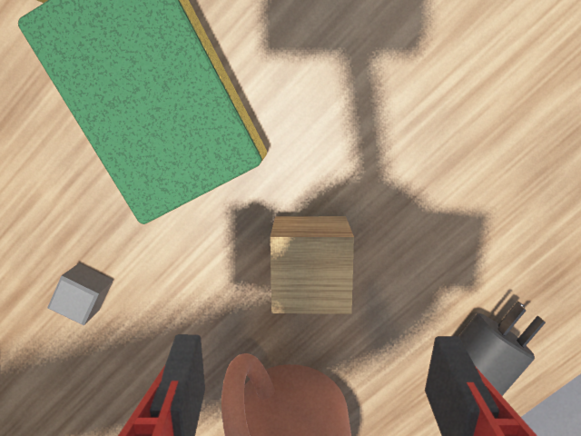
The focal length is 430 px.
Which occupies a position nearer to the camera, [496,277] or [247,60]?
[247,60]

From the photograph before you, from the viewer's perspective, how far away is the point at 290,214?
238 mm

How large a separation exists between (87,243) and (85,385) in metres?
0.093

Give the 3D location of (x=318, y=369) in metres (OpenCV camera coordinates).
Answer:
(0.017, 0.091, 0.261)

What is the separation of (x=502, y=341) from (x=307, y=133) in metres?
0.146

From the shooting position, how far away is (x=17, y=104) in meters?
0.227

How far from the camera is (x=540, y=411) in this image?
2.135 feet

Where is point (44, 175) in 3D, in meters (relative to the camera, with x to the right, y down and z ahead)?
(-0.134, -0.023, 0.236)

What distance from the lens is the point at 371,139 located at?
0.226 meters

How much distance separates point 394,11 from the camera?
0.692 ft

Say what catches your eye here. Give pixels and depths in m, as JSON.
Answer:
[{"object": "sponge", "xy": [146, 96], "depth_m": 0.188}, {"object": "charger", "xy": [500, 347], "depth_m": 0.222}, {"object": "block", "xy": [311, 264], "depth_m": 0.204}]

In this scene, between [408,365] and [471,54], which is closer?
[471,54]

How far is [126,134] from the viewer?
0.630ft

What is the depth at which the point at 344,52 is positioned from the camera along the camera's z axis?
8.51 inches

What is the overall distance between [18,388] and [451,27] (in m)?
0.324

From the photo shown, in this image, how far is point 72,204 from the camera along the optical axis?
0.786 feet

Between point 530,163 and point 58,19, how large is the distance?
234 mm
